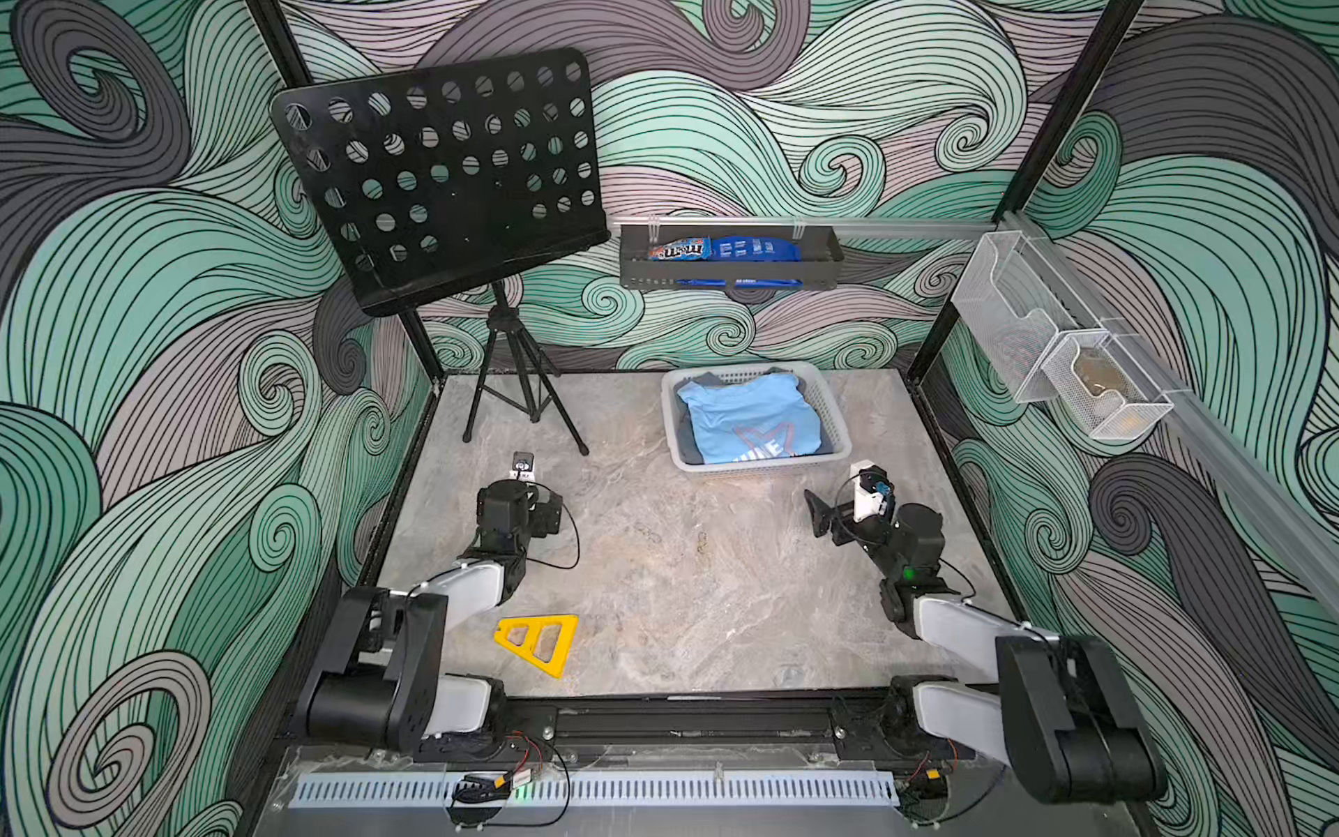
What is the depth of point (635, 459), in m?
1.08
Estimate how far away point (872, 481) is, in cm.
73.1
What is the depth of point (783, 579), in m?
0.91
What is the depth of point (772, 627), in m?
0.85
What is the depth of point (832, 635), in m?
0.84
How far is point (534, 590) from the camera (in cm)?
89.8
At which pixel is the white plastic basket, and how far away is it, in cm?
(836, 443), 100.8 cm
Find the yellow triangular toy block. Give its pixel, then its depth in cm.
(541, 637), 84.1 cm
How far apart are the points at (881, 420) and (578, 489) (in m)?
0.69
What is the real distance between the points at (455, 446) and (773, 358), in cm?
77.4
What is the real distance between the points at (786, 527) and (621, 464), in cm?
35.5
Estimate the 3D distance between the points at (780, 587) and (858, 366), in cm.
63.7
